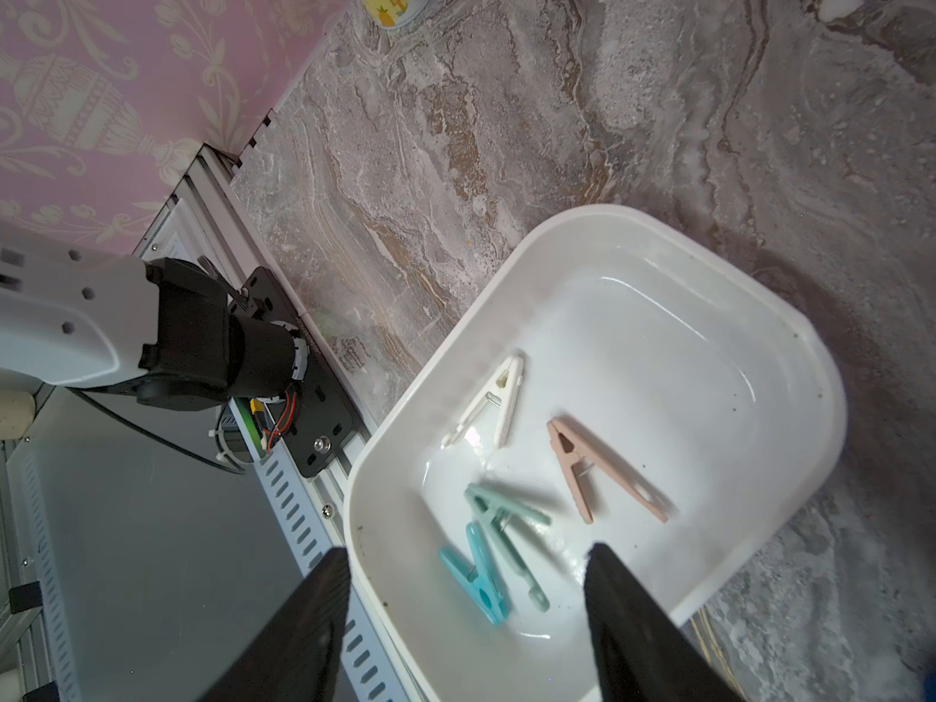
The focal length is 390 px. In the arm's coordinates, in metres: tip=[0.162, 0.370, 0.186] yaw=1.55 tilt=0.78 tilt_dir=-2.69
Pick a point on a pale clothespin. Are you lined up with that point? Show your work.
Pale clothespin: pixel (572, 447)
Where the gripper would land if lowered straight down: (573, 491)
Offset right in the image ≈ 0.000 m
Offset up in the image ≈ 0.024 m
Image right, in the arm's axes = (cos(yaw), sin(yaw)) = (cos(1.55), sin(1.55)) = (0.021, 1.000)
Image up, in the arm's axes = (-sin(yaw), cos(yaw)) = (-1.000, 0.021)
Move = offset right × image right + offset up × image up = 0.000 × (0.021, 1.000) + 0.024 × (-1.000, 0.021) = (-0.024, 0.001) m
Target = tip + move = (0.162, 0.370) + (-0.024, 0.001) = (0.138, 0.371) m
Distance to move = √((-0.024)² + 0.001²) = 0.024 m
Lined up (within 0.02 m)? 0.024 ≥ 0.02, so no
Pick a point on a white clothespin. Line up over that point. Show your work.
White clothespin: pixel (502, 388)
Where the gripper would land if lowered straight down: (573, 491)
Offset right in the image ≈ -0.045 m
Offset up in the image ≈ 0.060 m
Image right, in the arm's axes = (cos(yaw), sin(yaw)) = (cos(1.55), sin(1.55)) = (0.021, 1.000)
Image up, in the arm's axes = (-sin(yaw), cos(yaw)) = (-1.000, 0.021)
Move = offset right × image right + offset up × image up = -0.045 × (0.021, 1.000) + 0.060 × (-1.000, 0.021) = (-0.061, -0.044) m
Target = tip + move = (0.162, 0.370) + (-0.061, -0.044) = (0.101, 0.326) m
Distance to move = √((-0.061)² + (-0.044)²) = 0.075 m
Lined up before the move (within 0.02 m)? 0.075 ≥ 0.02, so no
